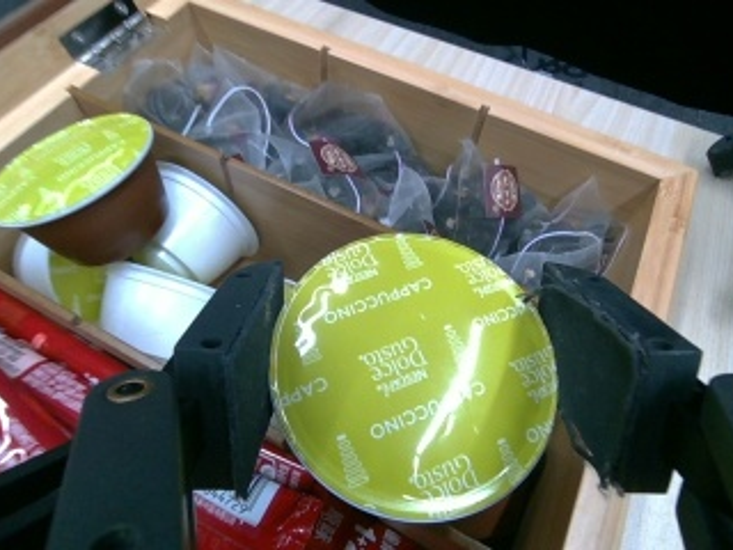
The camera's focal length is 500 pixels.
(1) I need the width of the green Dolce Gusto cappuccino capsule at (413,370).
a. 7.3 cm
b. 10.9 cm
c. 4.9 cm
Solution: c
